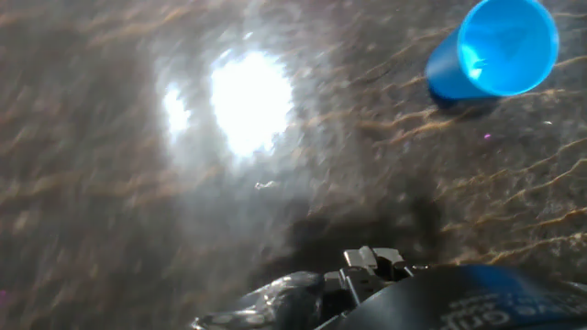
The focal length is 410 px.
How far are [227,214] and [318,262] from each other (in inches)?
3.91

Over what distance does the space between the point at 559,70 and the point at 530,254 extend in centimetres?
18.5

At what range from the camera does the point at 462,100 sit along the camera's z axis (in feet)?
1.335

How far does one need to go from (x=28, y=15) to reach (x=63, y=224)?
19.2 cm

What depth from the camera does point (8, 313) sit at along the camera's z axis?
0.377 metres

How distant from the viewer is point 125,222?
38.5 centimetres

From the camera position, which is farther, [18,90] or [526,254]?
[526,254]

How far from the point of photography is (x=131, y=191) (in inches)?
15.14

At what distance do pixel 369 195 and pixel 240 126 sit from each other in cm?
14.0

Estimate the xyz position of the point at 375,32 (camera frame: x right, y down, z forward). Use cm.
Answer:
(7.3, -13.0, 39.8)

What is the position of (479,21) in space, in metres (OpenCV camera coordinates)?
(0.155, -0.126, 0.360)

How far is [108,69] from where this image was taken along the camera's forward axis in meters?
0.381

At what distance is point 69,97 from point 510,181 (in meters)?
0.426

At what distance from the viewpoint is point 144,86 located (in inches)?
15.10

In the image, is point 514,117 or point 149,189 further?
point 514,117

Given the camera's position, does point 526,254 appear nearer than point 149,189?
No

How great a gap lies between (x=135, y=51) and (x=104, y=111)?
6.2 cm

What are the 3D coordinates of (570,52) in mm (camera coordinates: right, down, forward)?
(269, -114, 413)

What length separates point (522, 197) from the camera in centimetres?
41.4

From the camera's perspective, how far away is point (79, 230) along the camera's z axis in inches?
15.02

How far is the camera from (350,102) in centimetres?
39.9
